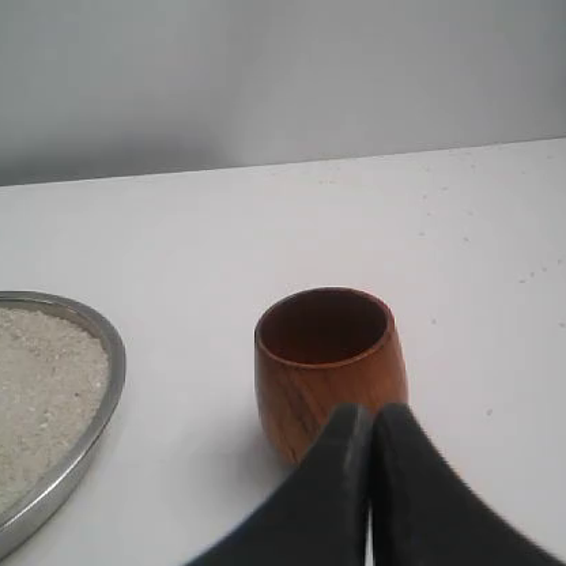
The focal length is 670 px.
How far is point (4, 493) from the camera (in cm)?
31.9
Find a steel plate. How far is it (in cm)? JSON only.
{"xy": [97, 408], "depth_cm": 35.4}
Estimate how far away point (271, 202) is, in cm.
60.0
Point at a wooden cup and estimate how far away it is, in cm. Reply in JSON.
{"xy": [324, 368], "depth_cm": 29.1}
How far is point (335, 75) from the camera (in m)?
0.66
